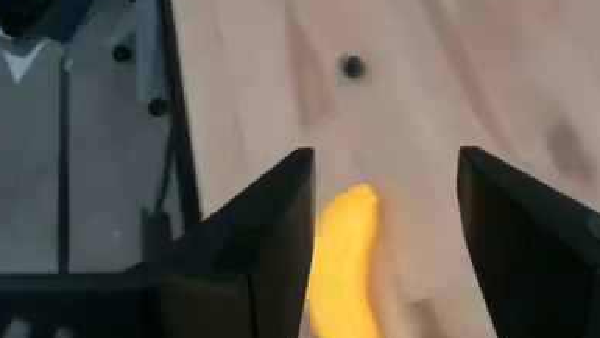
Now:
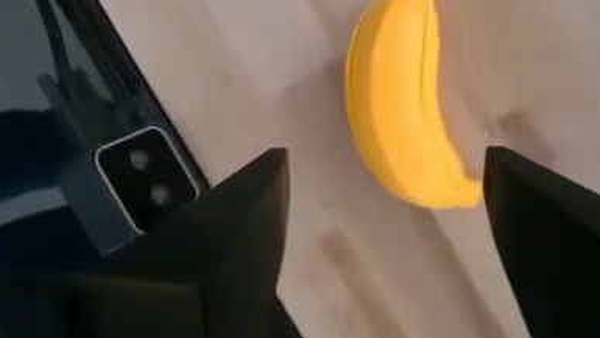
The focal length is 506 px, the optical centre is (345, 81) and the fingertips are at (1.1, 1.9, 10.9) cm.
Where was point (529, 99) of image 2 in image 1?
[435, 289]
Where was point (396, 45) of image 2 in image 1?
[345, 232]
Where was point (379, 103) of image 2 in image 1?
[326, 274]
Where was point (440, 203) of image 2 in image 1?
out of view
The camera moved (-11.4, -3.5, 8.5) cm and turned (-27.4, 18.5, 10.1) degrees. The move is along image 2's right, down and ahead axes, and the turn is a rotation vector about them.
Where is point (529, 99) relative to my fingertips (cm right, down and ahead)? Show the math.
In image 1: (435, 289)
Lens distortion: small
With the camera's turn undone = (435, 289) rotated by (27.4, -18.5, -10.1) degrees = (279, 32)
Disparity in x = 279 − 529 = -250 px
Pixels from centre = 279 − 345 = -66 px
Depth = (focal length × move right − pixels from centre × move ahead) ÷ disparity = (506 × (-11.4) − (-66) × 8.5) ÷ (-250) = (-5768.4 − (-561)) ÷ (-250) = -5207.4 ÷ (-250) = 20.8 cm
Right of the camera = (x − centre x) × depth ÷ focal length = (529 − 345) × 20.8 ÷ 506 = 7.6 cm
Down from the camera = (y − centre y) × depth ÷ focal length = (99 − 81) × 20.8 ÷ 506 = 0.7 cm
Offset = (right, down, depth) − fingertips = (7.6, 0.7, 20.8) − (1.1, 1.9, 10.9) = (6.5, -1.2, 9.9) cm
Between the fingers? no
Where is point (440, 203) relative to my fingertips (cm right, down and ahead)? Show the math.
In image 1: out of view, so can't triangulate
Depth by eye ≈ 20.2 cm
Right of the camera = (x − centre x) × depth ÷ focal length = (440 − 345) × 20.2 ÷ 506 = 3.8 cm
Down from the camera = (y − centre y) × depth ÷ focal length = (203 − 81) × 20.2 ÷ 506 = 4.9 cm
Offset = (right, down, depth) − fingertips = (3.8, 4.9, 20.2) − (1.1, 1.9, 10.9) = (2.7, 3.0, 9.3) cm
Between the fingers? no
